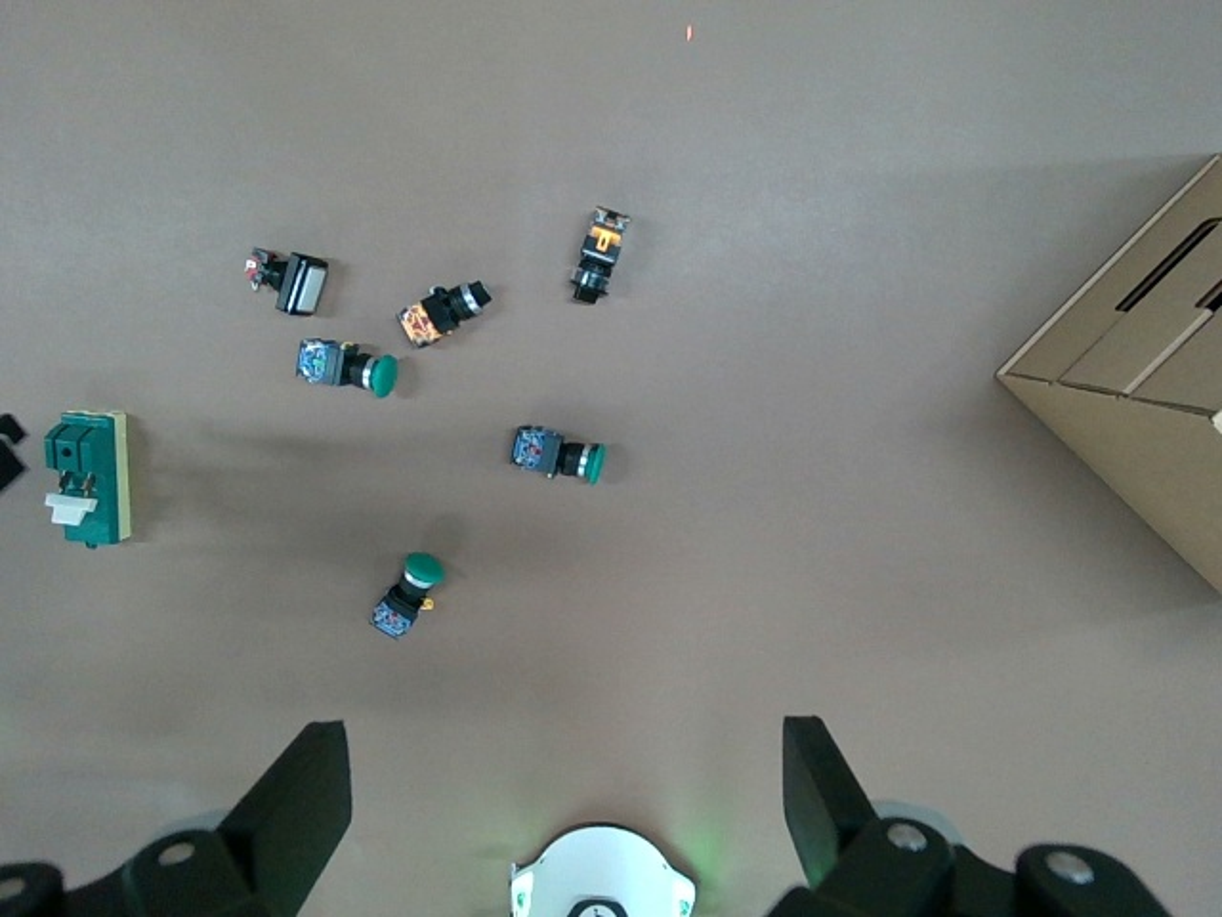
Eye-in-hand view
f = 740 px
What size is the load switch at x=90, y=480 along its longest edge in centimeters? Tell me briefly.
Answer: Roughly 12.3 centimeters at its longest.
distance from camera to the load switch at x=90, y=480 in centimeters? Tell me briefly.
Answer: Depth: 65.5 centimeters.
